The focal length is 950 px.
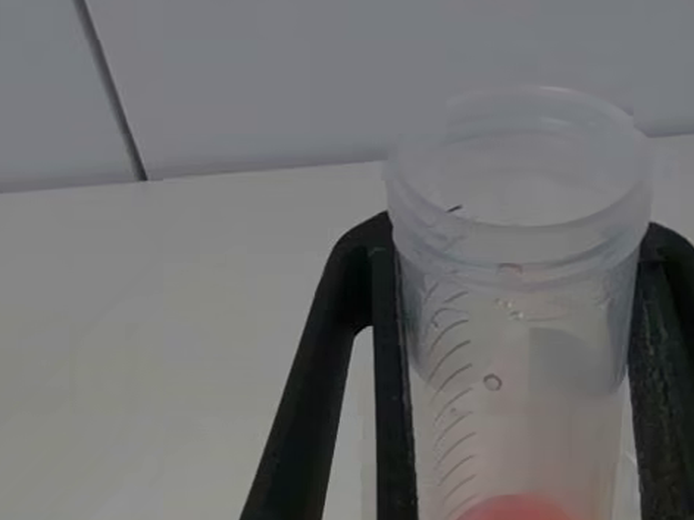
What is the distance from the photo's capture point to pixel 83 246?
367 millimetres

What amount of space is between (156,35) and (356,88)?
7.4cm

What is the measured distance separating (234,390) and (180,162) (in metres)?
0.12

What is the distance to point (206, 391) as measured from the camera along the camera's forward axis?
307mm

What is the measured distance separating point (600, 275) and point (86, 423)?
22.9 cm

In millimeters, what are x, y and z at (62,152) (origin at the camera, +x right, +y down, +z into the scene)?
(-111, -42, 386)

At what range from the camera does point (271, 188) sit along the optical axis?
37.8 cm

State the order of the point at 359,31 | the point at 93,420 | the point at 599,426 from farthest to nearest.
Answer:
the point at 359,31 > the point at 93,420 > the point at 599,426

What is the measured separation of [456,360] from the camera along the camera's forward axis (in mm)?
118

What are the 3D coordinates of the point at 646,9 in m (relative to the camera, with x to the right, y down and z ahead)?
(0.108, -0.090, 0.333)

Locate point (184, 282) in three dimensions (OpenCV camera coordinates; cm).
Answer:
(-5.7, 0.8, 34.6)

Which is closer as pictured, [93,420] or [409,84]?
[93,420]

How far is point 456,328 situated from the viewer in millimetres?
116

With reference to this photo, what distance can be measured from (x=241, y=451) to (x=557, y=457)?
0.581ft

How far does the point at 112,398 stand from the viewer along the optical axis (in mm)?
310

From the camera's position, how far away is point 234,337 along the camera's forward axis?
0.32 m

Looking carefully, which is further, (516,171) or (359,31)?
(359,31)

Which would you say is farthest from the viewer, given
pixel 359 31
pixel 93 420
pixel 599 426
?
pixel 359 31

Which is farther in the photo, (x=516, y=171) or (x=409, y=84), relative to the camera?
(x=409, y=84)

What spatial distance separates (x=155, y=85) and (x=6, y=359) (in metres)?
0.11

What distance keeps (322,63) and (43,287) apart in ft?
0.43

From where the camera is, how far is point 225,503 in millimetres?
275

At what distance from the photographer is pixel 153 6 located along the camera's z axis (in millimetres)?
341
